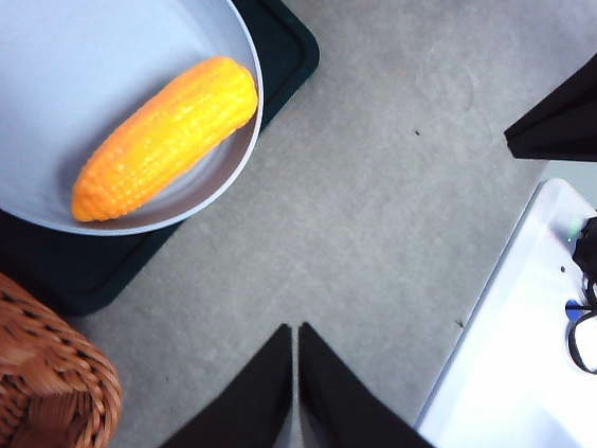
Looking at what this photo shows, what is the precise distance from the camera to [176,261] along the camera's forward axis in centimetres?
32.1

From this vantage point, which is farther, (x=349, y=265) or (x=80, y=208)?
(x=349, y=265)

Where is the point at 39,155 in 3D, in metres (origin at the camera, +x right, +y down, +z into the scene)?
(-0.160, -0.043, 0.297)

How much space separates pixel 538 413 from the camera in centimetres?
41.5

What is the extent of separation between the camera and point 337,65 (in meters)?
0.402

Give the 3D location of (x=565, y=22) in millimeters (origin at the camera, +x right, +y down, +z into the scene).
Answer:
(292, -220, 528)

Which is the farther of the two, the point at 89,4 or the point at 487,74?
the point at 487,74

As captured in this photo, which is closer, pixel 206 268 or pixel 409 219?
pixel 206 268

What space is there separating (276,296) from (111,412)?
5.45 inches

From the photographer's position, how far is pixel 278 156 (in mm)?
366

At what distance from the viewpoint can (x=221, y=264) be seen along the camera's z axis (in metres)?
0.332

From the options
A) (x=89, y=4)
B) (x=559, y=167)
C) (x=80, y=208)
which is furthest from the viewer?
(x=559, y=167)

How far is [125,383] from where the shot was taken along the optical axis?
0.974ft

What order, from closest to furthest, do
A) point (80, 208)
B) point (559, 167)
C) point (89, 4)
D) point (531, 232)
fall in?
1. point (80, 208)
2. point (89, 4)
3. point (531, 232)
4. point (559, 167)

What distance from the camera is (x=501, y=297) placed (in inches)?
16.67

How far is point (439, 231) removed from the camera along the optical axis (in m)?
0.413

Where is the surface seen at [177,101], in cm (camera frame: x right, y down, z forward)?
(-7.4, -7.5, 29.5)

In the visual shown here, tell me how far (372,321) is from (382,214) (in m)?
0.087

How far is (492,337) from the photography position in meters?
0.411

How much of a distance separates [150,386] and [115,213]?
0.362 feet

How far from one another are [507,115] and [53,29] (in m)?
0.394

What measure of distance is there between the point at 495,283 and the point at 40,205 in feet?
1.182

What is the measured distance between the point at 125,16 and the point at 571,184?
0.435 m
